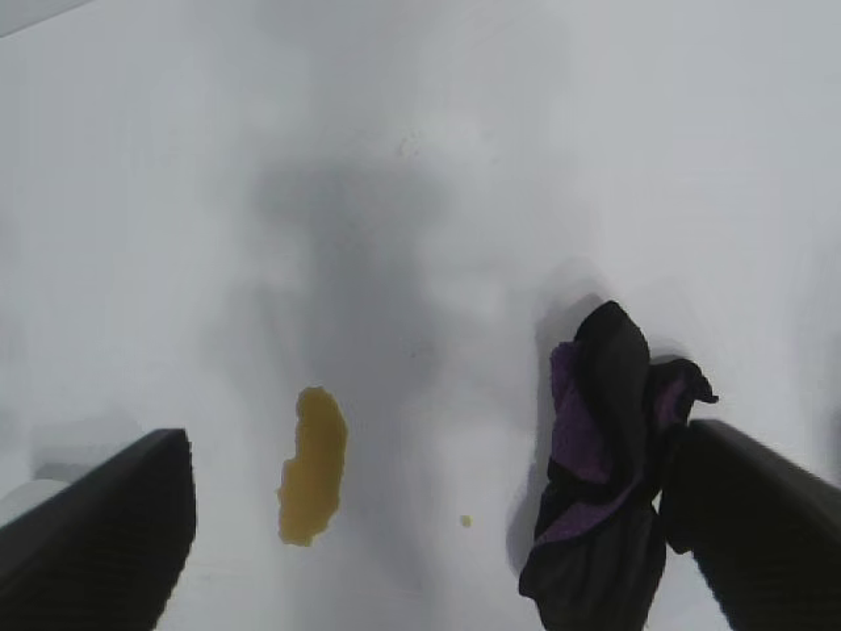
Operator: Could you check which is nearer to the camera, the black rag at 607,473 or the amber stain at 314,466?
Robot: The black rag
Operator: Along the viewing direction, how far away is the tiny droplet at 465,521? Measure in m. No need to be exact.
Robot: 0.30 m
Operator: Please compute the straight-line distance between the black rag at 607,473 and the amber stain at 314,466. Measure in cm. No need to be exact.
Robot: 15 cm
